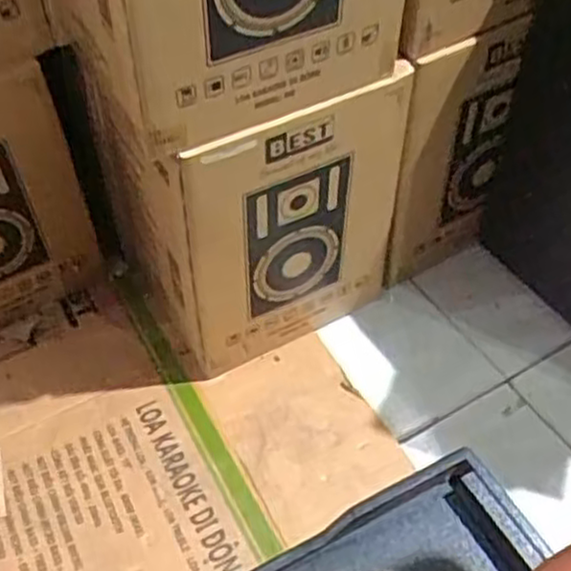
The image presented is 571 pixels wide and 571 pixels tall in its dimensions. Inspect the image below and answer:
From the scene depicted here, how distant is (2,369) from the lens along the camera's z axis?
4.643ft

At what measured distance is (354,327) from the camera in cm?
150.3

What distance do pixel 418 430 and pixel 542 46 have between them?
2.246ft

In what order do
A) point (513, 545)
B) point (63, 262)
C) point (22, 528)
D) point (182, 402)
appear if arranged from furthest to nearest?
1. point (63, 262)
2. point (182, 402)
3. point (22, 528)
4. point (513, 545)

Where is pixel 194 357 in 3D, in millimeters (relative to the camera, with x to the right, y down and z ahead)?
(-169, 135, 1393)

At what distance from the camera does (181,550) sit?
1208 mm

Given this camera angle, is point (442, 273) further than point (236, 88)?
Yes

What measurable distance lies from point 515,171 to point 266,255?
0.549 metres

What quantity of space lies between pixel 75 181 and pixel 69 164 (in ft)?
0.165

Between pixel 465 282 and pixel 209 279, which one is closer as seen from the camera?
pixel 209 279

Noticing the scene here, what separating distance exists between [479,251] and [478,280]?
2.45 inches

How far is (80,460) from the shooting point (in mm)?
1311

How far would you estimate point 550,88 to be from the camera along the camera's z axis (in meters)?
1.363

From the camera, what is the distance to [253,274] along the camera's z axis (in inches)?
49.98

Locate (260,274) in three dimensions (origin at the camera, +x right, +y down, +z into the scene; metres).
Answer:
(-0.044, -0.019, 1.276)

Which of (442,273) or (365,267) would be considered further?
(442,273)

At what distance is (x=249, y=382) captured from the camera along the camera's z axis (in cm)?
140.9

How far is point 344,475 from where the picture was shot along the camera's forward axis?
4.195 feet

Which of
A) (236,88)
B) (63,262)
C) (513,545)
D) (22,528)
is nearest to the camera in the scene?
(513,545)

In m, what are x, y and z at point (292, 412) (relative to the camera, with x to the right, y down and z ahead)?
(0.013, 0.232, 1.371)

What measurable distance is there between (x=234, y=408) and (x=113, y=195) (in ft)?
1.553

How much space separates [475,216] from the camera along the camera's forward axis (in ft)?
4.994
